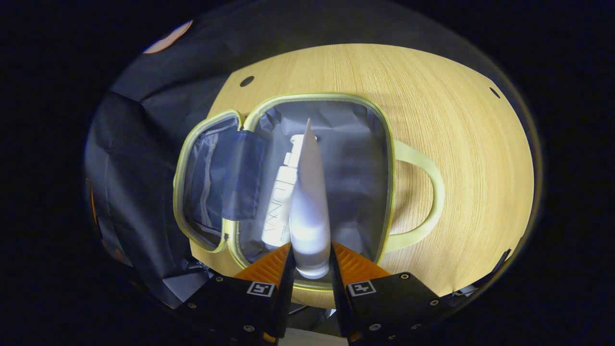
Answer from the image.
Tell me the distance from the viewpoint to the white squeeze tube at column 307, row 211. Measure in inches. Leave out the unit.
=> 3.9
What's the distance to the bottle at column 278, row 206 from the camera position? Measure in inches. Leave out the unit.
=> 8.2
What distance separates the surface at column 250, row 123 from the camera? Measure in inches. Leave out the unit.
=> 8.9
Give me the direct distance from the white squeeze tube at column 307, row 211 to the bottle at column 278, row 206. Measure in inches. Leave out the unit.
=> 4.7
Range to the surface at column 233, row 78? Measure in inches. Leave out the unit.
=> 15.5
What distance separates the surface at column 240, row 190 from the camera? Measure in inches. Leave out the unit.
=> 8.4
